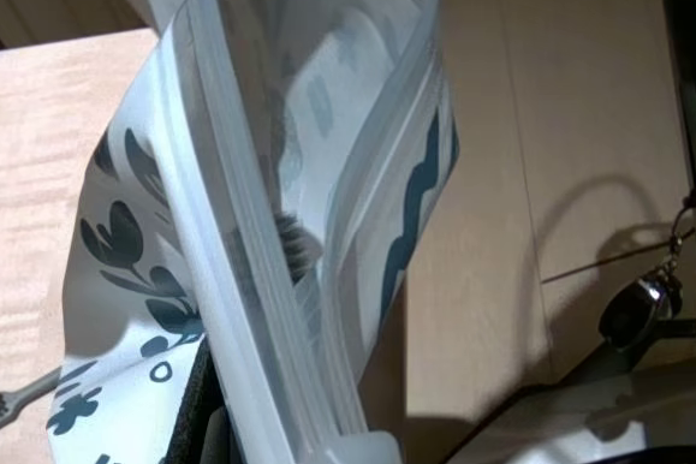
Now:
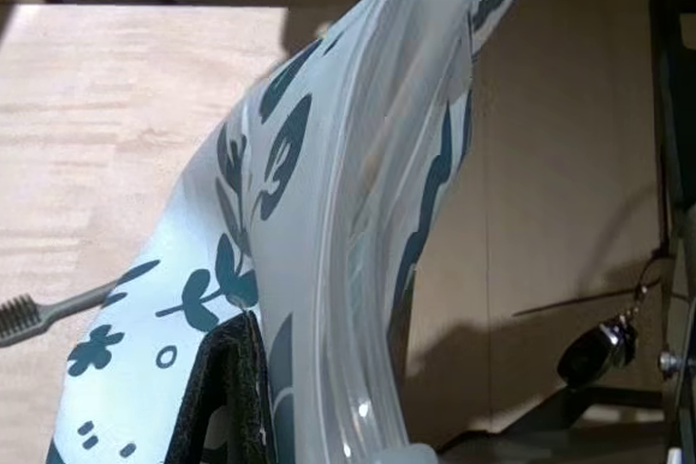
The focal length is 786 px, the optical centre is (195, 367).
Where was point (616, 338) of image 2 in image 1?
[657, 292]
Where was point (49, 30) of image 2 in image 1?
out of view
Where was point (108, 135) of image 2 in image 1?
[59, 190]
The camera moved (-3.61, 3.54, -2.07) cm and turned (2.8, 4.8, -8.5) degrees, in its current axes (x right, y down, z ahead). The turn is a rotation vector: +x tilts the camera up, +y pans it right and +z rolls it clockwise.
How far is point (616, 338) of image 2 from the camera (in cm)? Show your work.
Match in image 1: (657, 292)
Lens distortion: small
With the camera's turn undone = (657, 292) rotated by (-2.8, -4.8, 8.5) degrees = (575, 394)
Shift in y = 394 - 338 = 56 px
Pixels from centre = 394 - 367 = 27 px
Depth = (focal length * move down - pixels from centre * move ahead) / shift = (786 * 3.54 - 27 * (-2.07)) / 56 = (2782.44 - (-55.89)) / 56 = 2838.33 / 56 = 50.7 cm
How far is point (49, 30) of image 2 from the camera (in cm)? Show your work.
Match in image 1: out of view, so can't triangulate
Depth by eye ~ 39.0 cm
